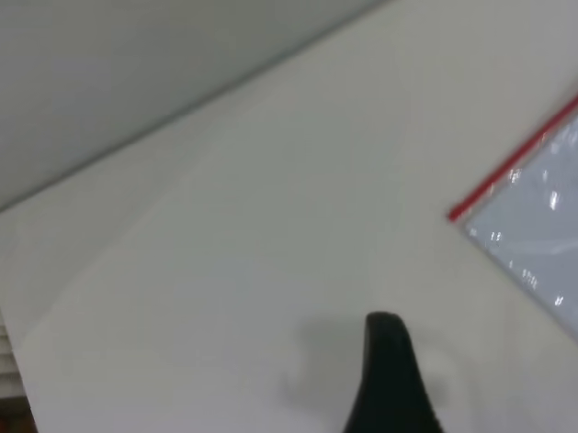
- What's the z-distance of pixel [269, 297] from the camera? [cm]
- Around 63.9 cm.
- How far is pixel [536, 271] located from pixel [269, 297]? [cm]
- I'd say 28.8 cm.
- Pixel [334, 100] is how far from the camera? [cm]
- Around 67.7 cm.
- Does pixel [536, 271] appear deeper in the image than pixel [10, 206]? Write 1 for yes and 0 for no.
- 0
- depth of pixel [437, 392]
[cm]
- The camera is 58.9 cm from pixel [437, 392].
